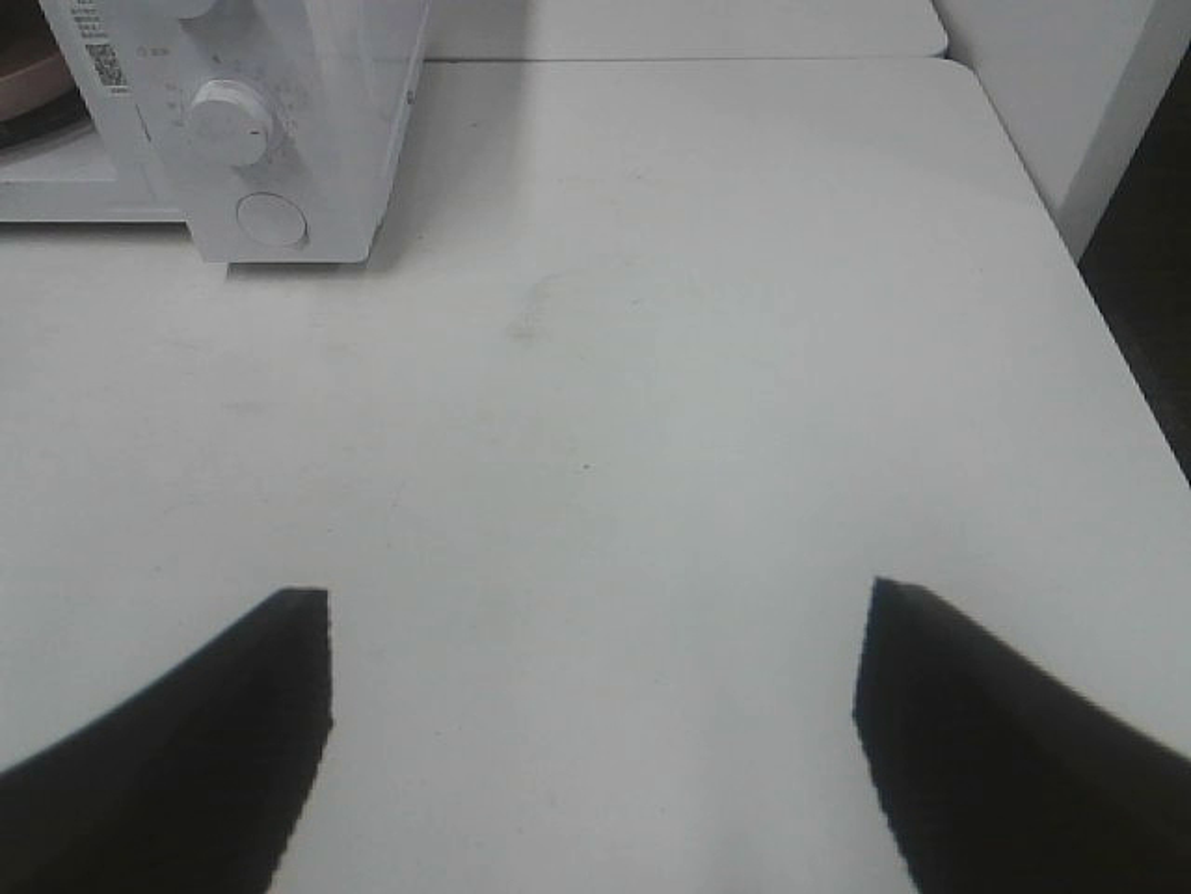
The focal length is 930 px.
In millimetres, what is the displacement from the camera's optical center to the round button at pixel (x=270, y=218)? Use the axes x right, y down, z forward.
[-171, -101, 492]
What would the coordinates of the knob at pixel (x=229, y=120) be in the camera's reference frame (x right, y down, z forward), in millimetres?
[-169, -134, 431]
